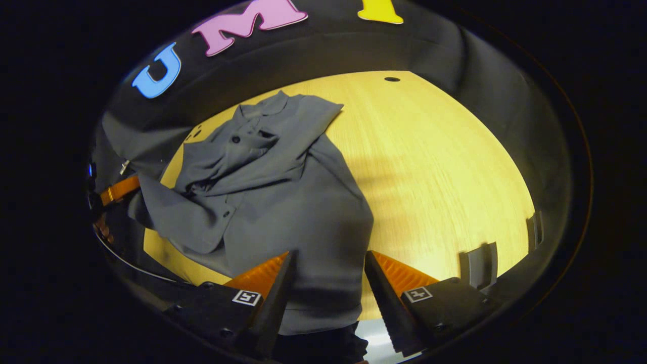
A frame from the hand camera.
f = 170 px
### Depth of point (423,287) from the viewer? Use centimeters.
6.1 cm

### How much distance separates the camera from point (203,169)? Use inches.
9.7 in

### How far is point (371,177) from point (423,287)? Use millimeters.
173 mm

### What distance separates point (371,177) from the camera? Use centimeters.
21.4 cm

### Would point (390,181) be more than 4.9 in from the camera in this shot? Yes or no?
Yes

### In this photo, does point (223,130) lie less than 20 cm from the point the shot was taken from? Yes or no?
No

